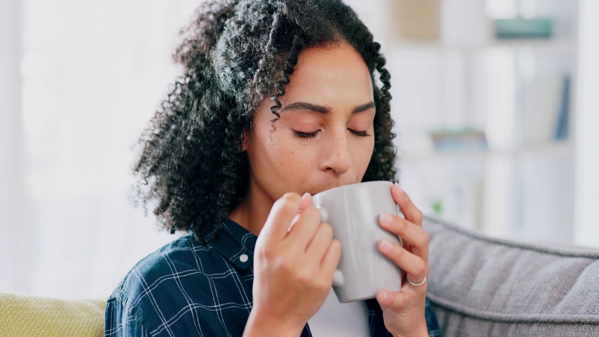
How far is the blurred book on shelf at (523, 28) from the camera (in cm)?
269.9
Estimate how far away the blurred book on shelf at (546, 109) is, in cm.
274.4
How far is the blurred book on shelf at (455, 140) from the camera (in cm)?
263.9
